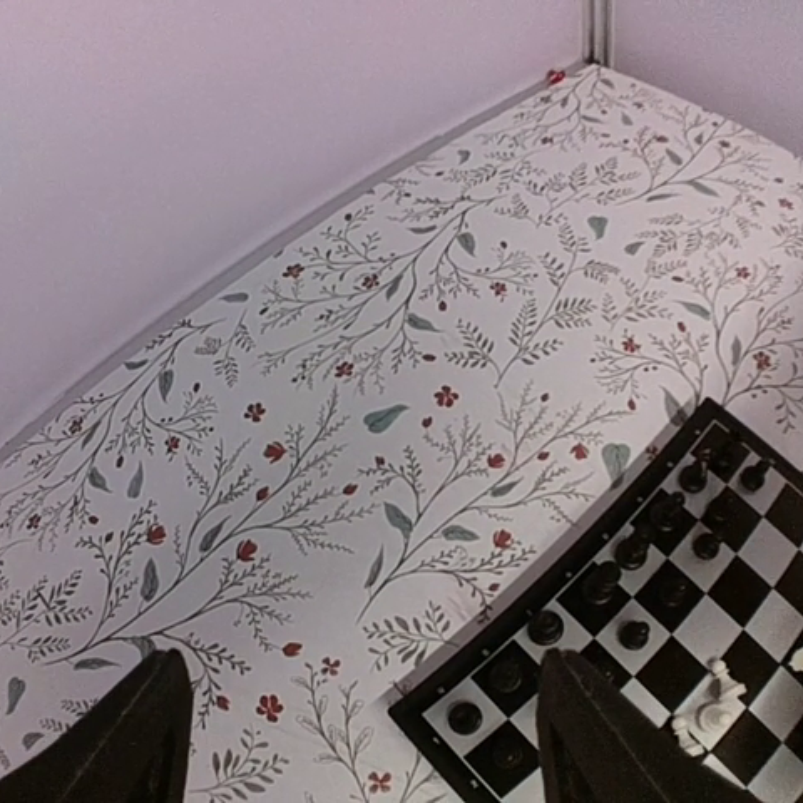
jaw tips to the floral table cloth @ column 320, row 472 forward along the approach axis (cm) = 26.1
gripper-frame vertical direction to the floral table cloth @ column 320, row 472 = down
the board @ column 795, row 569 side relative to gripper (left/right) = right
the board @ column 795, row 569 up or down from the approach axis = down
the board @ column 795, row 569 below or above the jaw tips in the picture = above
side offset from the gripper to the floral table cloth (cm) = 2.9 to the left
